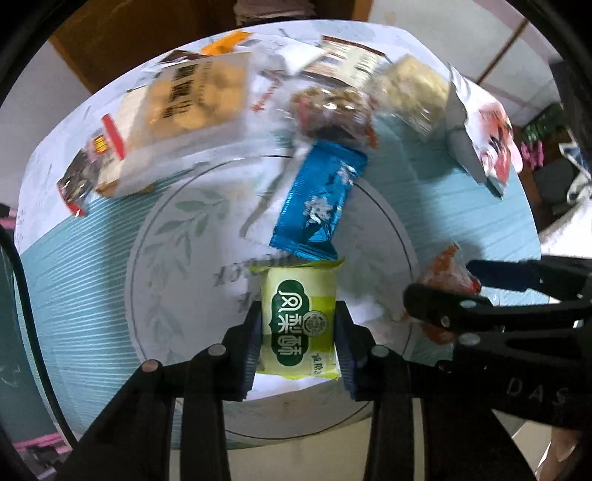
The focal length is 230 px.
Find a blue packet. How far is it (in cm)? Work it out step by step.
Location: (318, 207)
Endpoints: (289, 191), (342, 207)
Size in pixels = √((342 − 289)² + (207 − 191)²) = 55 px
Physical size ≈ 3.0 cm
Depth = focal length × physical size ÷ size in pixels = 230 × 3.0 ÷ 55 = 12.5 cm
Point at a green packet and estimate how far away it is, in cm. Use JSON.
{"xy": [298, 322], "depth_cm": 10.5}
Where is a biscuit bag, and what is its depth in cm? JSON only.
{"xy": [192, 96], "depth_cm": 10.6}
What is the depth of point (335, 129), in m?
0.127
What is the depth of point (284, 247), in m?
0.119
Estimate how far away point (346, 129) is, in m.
0.127
